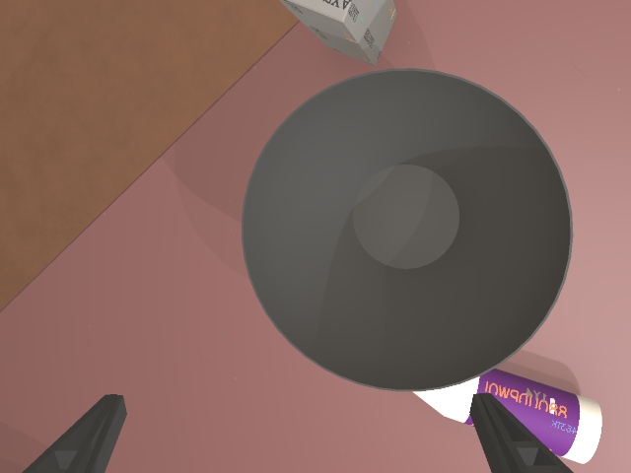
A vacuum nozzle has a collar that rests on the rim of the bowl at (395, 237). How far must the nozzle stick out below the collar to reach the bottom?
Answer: 99 millimeters
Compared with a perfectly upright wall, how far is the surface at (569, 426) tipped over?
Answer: 68°
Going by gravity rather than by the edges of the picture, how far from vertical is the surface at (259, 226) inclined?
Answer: 21°
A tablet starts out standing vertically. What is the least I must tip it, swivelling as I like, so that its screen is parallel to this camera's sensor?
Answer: 74°
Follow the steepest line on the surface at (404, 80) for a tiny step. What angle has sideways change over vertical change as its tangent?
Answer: 17°
